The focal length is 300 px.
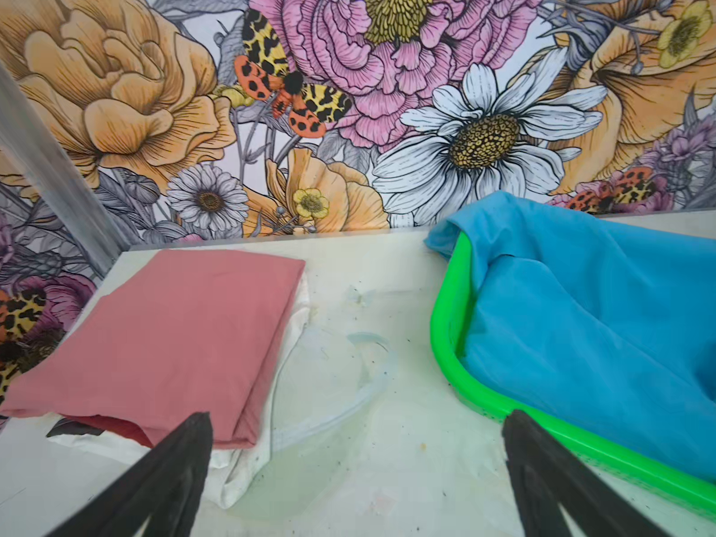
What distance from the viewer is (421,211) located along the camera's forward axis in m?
0.53

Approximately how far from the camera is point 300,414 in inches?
12.90

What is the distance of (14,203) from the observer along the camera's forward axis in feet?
1.30

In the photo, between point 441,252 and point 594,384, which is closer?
point 594,384

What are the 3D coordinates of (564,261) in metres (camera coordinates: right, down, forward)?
(0.260, -0.009, 0.377)

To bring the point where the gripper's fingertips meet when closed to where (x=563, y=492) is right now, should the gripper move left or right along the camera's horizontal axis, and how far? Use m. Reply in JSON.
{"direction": "right", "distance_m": 0.047}

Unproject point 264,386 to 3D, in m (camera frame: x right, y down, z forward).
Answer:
(-0.098, 0.116, 0.321)

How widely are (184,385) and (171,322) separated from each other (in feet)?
0.26

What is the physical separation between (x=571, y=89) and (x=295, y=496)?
0.57m

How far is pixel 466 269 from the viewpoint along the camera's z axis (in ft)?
1.13

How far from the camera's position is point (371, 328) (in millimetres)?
396

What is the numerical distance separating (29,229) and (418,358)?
1.784 feet

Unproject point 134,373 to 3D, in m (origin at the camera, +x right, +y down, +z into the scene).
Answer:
(-0.221, 0.098, 0.304)

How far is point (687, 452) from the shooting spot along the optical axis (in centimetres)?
27.2

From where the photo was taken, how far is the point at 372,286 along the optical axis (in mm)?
443

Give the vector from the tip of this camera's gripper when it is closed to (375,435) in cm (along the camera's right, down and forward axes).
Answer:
(1.7, 11.1, 21.5)

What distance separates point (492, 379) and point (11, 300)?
23.17 inches

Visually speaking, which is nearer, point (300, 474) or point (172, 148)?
point (300, 474)

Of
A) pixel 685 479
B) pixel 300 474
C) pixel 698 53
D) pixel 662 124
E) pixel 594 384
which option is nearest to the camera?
pixel 685 479

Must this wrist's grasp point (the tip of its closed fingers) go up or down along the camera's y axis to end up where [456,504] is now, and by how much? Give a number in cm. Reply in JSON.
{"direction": "down", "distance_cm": 14.8}

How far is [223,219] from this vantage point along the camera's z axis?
52.6 cm

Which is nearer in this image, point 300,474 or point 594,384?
point 300,474

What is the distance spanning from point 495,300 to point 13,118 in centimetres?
63.4

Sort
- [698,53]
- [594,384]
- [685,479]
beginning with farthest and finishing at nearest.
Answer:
1. [698,53]
2. [594,384]
3. [685,479]

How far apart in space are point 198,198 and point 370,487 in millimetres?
458

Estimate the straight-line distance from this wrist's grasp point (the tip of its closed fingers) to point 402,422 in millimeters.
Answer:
249

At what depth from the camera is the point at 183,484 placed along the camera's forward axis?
84mm
